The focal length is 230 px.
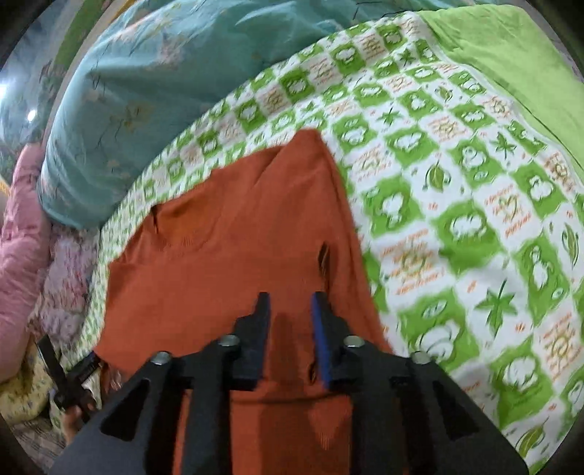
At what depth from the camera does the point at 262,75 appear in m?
0.26

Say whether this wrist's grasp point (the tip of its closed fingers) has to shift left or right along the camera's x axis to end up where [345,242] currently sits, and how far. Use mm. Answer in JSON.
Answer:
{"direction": "right", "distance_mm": 34}

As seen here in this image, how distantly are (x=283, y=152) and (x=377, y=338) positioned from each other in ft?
0.55

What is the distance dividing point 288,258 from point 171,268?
194 mm

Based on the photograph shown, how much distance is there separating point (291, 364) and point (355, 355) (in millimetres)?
61

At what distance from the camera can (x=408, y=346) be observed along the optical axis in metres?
0.10

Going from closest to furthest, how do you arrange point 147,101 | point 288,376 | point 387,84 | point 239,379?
point 239,379 → point 288,376 → point 387,84 → point 147,101

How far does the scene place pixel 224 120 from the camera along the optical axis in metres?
0.29

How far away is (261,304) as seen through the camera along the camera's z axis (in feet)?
0.36

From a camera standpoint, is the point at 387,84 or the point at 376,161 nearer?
the point at 376,161

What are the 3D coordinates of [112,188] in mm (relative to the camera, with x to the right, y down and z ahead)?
(-433, -129, 412)

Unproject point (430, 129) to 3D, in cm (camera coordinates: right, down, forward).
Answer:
(12.3, -9.7, 15.0)

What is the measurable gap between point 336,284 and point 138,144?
0.45 meters

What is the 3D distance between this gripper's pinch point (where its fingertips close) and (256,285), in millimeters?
44

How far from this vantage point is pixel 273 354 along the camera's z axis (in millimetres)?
127

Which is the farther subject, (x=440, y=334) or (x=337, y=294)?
(x=337, y=294)

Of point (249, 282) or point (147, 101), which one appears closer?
point (249, 282)

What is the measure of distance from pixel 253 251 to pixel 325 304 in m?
0.09

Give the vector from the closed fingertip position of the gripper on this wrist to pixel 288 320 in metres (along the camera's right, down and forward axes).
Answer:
(-0.002, 0.013, 0.005)

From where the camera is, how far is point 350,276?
0.416 ft

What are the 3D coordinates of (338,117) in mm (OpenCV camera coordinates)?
(53, -133, 212)

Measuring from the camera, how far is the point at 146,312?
0.809ft

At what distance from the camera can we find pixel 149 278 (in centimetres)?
28.3

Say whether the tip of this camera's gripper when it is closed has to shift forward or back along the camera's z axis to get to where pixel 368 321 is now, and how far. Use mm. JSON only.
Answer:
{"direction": "back", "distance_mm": 22}

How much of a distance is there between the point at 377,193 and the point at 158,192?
1.208 feet

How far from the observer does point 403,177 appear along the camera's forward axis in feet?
0.48

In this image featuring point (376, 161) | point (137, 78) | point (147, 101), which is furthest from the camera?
point (147, 101)
